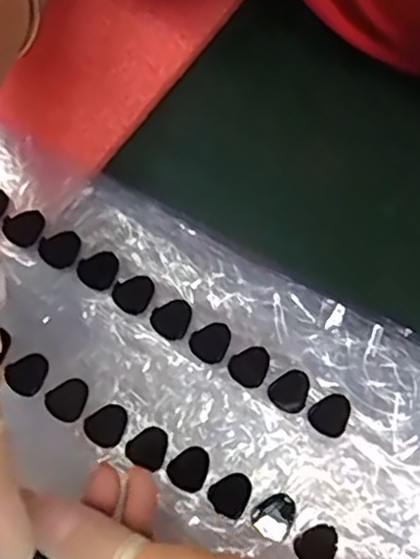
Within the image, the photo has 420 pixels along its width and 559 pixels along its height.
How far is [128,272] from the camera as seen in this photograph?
30.2cm

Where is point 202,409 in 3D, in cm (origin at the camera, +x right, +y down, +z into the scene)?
(-0.3, 5.3, 28.4)

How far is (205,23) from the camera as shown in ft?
1.108

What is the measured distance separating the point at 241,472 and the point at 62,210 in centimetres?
13.7

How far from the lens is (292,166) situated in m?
0.325

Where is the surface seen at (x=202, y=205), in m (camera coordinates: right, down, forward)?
(-0.003, -0.034, 0.322)

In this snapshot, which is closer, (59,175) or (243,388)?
(243,388)

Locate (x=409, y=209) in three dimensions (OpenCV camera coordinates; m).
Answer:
(0.090, -0.032, 0.312)

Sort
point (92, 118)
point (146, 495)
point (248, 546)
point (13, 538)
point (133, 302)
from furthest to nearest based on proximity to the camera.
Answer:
point (92, 118), point (133, 302), point (248, 546), point (146, 495), point (13, 538)

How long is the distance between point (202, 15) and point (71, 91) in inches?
2.83

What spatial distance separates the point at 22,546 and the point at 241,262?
0.537 feet

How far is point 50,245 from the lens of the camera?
0.996ft

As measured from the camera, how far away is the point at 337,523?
0.874ft

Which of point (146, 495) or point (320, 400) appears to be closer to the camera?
point (146, 495)

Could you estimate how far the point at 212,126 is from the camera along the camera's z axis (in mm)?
341

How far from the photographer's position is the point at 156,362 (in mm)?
292

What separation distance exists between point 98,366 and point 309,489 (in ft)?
0.333

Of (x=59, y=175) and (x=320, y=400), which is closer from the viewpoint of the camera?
(x=320, y=400)

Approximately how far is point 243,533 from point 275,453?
0.033m

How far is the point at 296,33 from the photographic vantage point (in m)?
0.344

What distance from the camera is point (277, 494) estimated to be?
27.2 centimetres

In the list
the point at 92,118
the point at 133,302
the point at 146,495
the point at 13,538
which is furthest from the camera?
the point at 92,118
